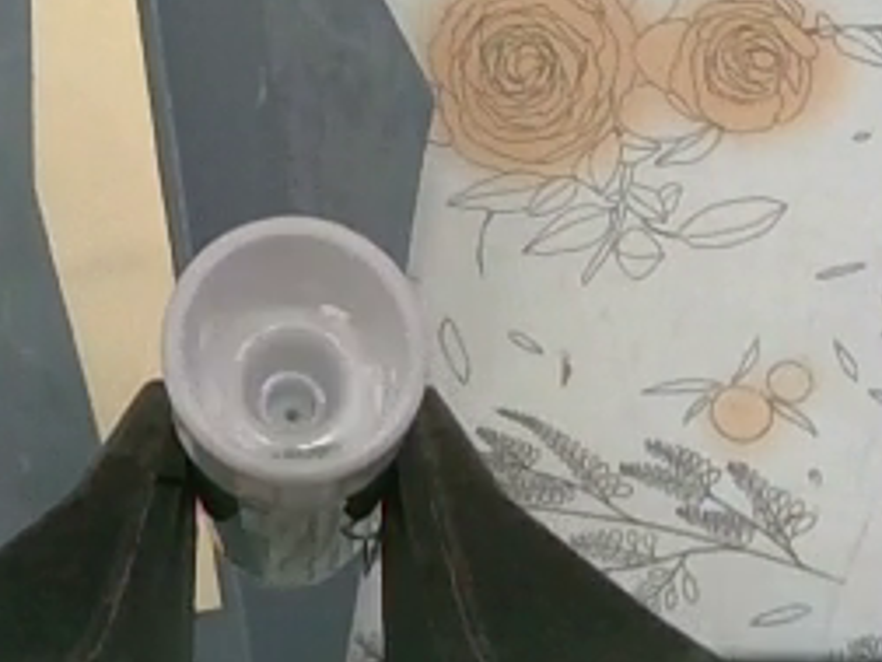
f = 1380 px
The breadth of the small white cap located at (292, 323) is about 0.7 inches.
